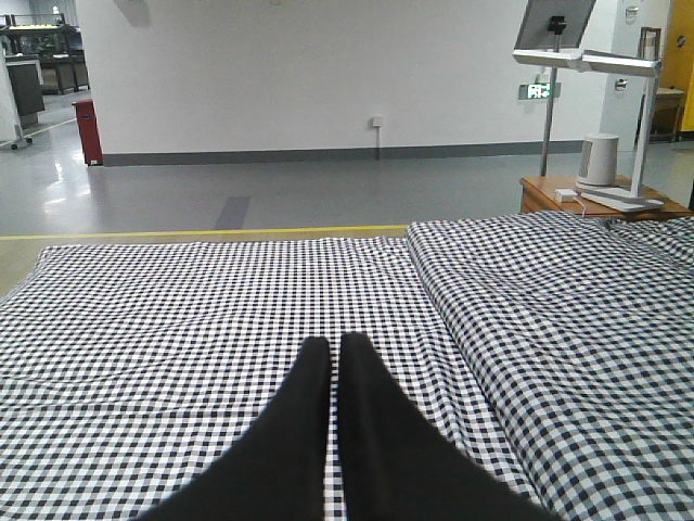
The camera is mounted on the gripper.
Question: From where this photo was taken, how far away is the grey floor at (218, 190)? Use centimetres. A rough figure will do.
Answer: About 395 centimetres.

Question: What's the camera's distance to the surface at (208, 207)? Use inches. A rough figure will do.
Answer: About 140 inches.

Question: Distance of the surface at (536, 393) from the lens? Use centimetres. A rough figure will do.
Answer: About 74 centimetres.

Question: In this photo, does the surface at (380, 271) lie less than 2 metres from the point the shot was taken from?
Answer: Yes.

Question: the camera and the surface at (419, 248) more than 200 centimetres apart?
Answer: No.

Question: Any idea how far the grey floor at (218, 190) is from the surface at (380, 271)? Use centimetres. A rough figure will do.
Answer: About 285 centimetres.

